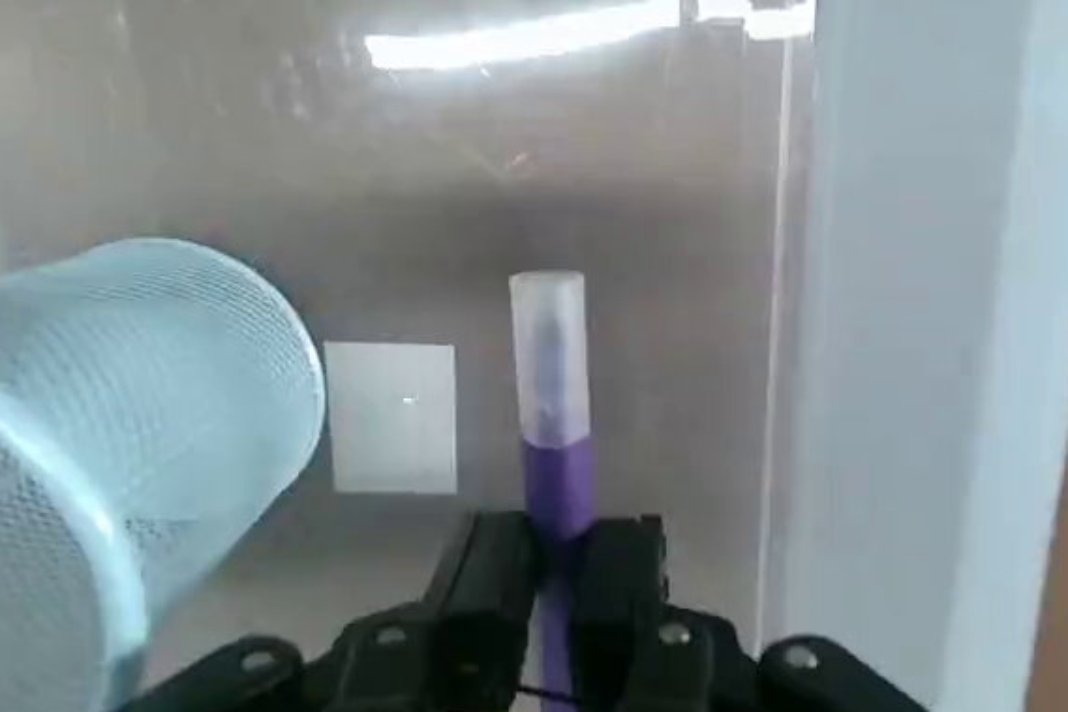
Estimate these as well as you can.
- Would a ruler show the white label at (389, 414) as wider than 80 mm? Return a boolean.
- False
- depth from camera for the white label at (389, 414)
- ~20.4 cm.
